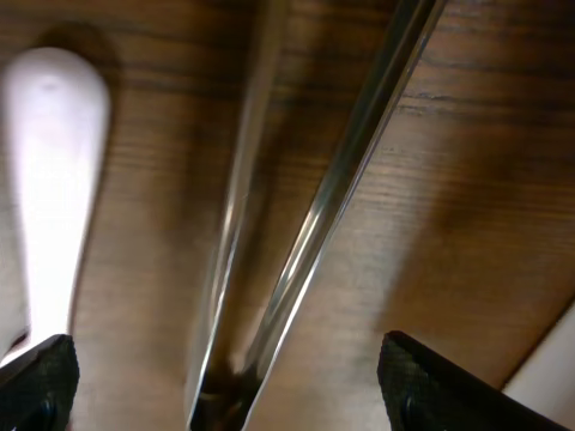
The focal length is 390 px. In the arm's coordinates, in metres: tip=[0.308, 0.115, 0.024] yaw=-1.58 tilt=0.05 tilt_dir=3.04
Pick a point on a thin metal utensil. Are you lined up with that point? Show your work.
Thin metal utensil: at (410, 22)
Spot straight below the gripper: (228, 276)
Gap right in the picture: about 0.039 m
Gap up in the picture: about 0.072 m
Picture right, in the arm's axes = (cos(yaw), sin(yaw)) = (cos(-1.58), sin(-1.58)) = (-0.009, -1.000)
Picture up, in the arm's axes = (-sin(yaw), cos(yaw)) = (1.000, -0.009)
Move = gap right * picture right + gap up * picture up = 0.039 * (-0.009, -1.000) + 0.072 * (1.000, -0.009) = (0.072, -0.040) m
Target = tip + move = (0.308, 0.115) + (0.072, -0.040) = (0.380, 0.075) m
Length of the move = sqrt(0.072^2 + (-0.040)^2) = 0.082 m
Lined up (within 0.02 m)? 0.082 >= 0.02, so no
